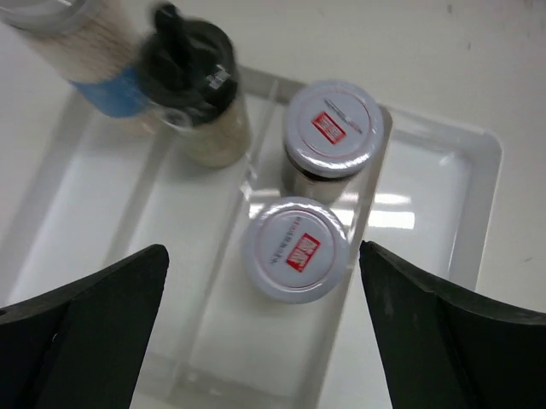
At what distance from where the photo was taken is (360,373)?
26.4 centimetres

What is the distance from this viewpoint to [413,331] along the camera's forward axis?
93 mm

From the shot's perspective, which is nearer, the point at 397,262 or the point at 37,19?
the point at 397,262

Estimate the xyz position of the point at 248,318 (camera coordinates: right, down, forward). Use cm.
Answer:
(-2.1, 9.0, 27.2)

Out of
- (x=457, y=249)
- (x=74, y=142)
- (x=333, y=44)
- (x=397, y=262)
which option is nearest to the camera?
(x=397, y=262)

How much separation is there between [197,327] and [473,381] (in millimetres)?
238

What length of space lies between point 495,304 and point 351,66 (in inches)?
11.43

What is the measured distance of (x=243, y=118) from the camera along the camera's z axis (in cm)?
25.3

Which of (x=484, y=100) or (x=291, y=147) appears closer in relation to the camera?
(x=291, y=147)

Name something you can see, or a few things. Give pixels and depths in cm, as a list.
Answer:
- tray [478, 195]: 28.5 cm

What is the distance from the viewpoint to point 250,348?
0.268 metres

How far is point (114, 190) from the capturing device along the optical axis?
29.4cm

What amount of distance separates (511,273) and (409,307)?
251 mm

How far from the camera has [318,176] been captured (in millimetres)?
212

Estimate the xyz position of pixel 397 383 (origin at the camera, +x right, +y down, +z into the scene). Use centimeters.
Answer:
(3.9, 5.6, 10.5)

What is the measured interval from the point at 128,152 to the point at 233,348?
0.627 ft

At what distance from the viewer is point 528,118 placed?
0.312 metres

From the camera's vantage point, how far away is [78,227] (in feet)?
0.943
